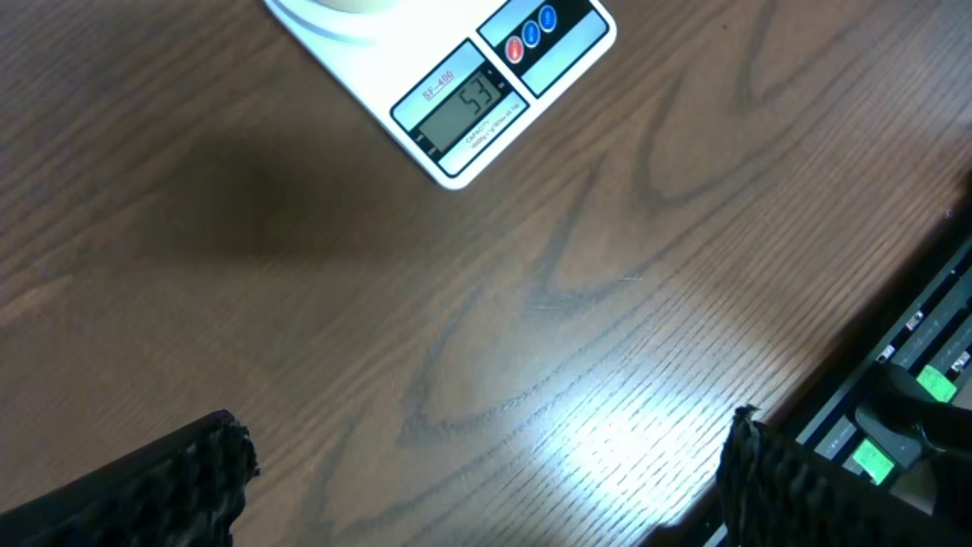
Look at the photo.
Operator: how far forward must the claw go to be level with the scale seen at (x=457, y=67)
(A) 351 mm (B) 250 mm
Robot: B
Operator: The gripper needs to line up with the scale seen at (x=457, y=67); what side-to-side move does that take?
Robot: 19 mm to the left
Operator: In the wrist camera image, does the gripper need to move up or down to point straight at the scale seen at (x=457, y=67)?
(A) up (B) down
Robot: A
